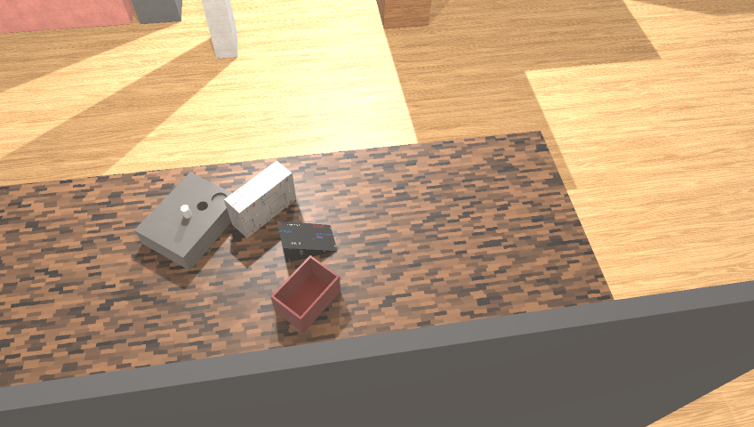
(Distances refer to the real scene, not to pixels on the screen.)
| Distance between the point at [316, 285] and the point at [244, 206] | 215 millimeters |
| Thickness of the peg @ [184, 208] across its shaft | 16 millimeters |
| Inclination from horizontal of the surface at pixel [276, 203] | 90 deg |
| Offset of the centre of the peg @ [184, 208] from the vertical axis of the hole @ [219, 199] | 72 millimeters |
